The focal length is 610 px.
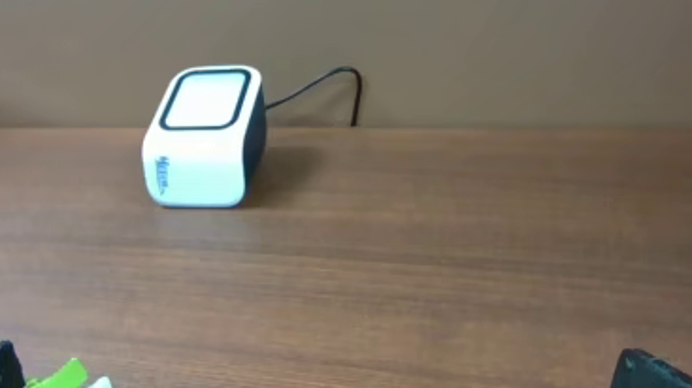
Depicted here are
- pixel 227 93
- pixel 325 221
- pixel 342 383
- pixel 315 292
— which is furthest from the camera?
pixel 227 93

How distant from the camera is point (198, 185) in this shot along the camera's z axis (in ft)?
1.66

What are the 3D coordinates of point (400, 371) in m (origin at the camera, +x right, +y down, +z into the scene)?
(0.029, 0.097, 0.346)

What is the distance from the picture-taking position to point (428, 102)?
621 mm

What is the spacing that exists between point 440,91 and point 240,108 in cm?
21.0

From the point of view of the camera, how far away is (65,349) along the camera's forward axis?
0.38m

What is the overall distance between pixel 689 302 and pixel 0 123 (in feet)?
2.42

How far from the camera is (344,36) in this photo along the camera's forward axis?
1.970 feet

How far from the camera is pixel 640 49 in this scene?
1.835 ft

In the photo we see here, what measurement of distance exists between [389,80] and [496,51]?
107 millimetres

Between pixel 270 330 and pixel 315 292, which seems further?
pixel 315 292

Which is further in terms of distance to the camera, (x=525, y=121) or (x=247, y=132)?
(x=525, y=121)

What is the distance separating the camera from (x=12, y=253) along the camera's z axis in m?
0.48

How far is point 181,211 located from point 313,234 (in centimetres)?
12.3

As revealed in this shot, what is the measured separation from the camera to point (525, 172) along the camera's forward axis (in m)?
0.53

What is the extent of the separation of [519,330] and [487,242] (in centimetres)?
9.0

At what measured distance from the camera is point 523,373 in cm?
34.0

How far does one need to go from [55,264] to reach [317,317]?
0.709 feet

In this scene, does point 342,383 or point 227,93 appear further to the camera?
point 227,93

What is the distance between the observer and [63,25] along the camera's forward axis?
645 millimetres

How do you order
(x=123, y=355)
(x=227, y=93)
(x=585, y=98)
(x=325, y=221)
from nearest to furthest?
(x=123, y=355), (x=325, y=221), (x=227, y=93), (x=585, y=98)

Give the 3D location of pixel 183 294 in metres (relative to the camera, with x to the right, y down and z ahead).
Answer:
(-0.111, 0.068, 0.416)

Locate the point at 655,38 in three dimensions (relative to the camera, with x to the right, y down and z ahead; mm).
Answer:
(277, -140, 552)
